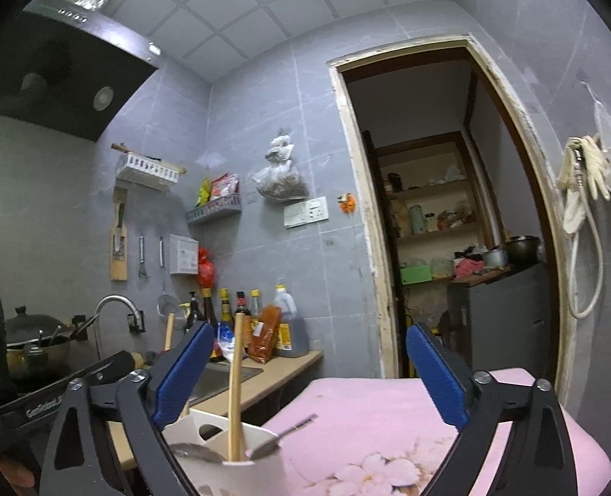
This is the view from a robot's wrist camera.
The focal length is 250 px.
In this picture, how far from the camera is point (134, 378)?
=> about 6.6 cm
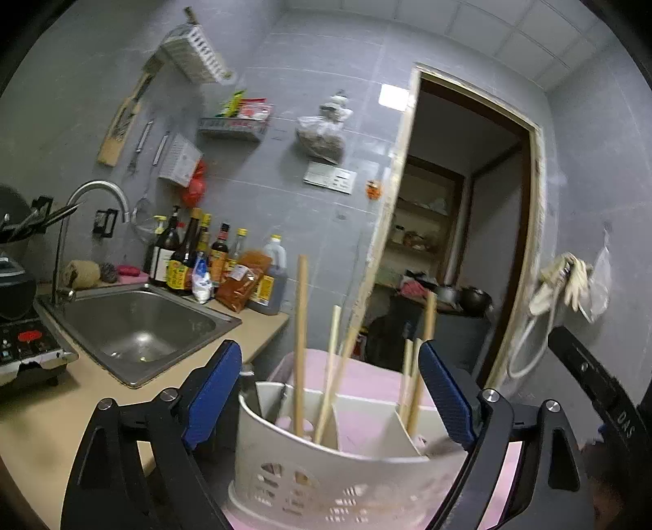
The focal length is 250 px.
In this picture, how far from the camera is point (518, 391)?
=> about 79.1 cm
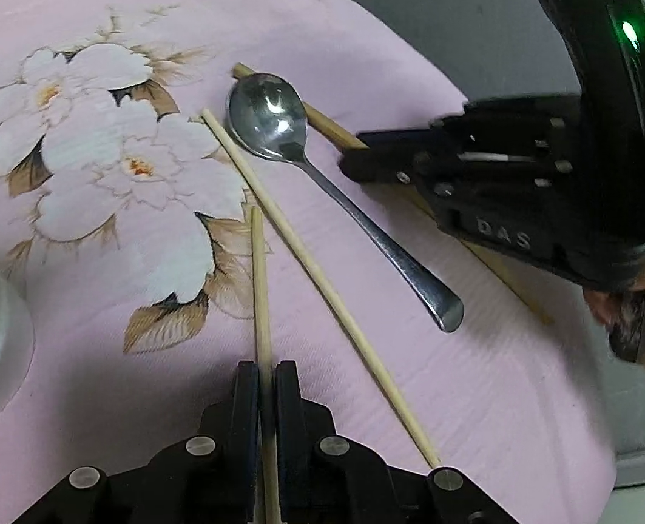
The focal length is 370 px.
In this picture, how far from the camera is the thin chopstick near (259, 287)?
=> about 13.7 cm
